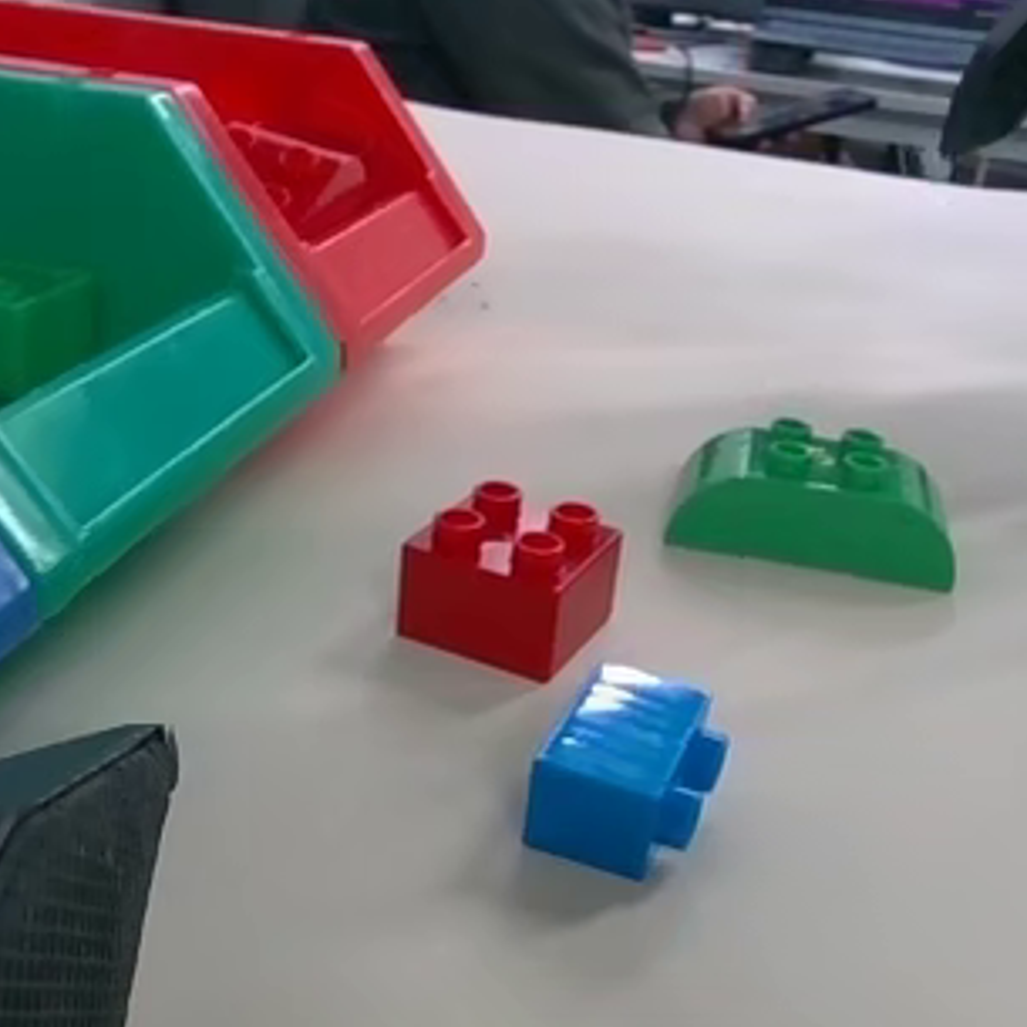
Prompt: Starting a slow upward pan at the bottom of the picture, which would a viewer see before the other: the red block near column 510, row 597 or the blue block near column 631, row 766?
Response: the blue block

Prompt: If something is placed just left of the red block near column 510, row 597 in the picture, is it on the side of the red block near column 510, row 597 that faces the small green block near column 779, row 489?
Response: no

Prompt: If I tell you to grab whichever is farther left in the image, which do you take, the small green block near column 779, row 489 or the red block near column 510, row 597?
Response: the red block

